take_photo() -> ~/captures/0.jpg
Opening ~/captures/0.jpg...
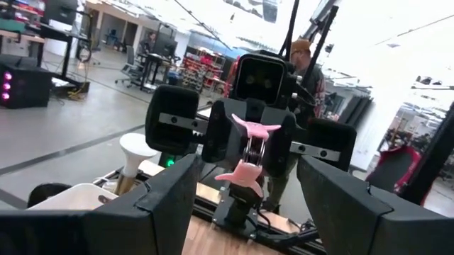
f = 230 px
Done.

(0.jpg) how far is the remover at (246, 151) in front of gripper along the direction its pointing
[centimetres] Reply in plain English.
2.2 cm along the approach axis.
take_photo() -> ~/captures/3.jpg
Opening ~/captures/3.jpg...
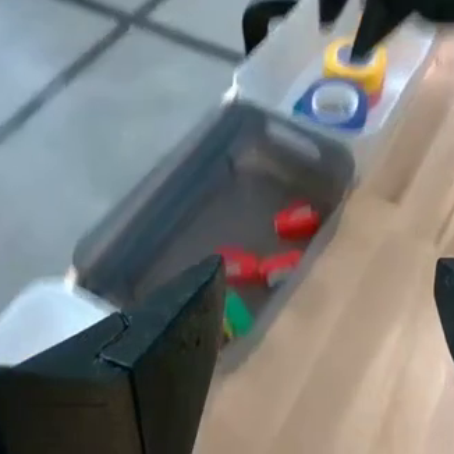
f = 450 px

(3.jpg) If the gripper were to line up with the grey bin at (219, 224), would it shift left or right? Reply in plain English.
My answer: left.
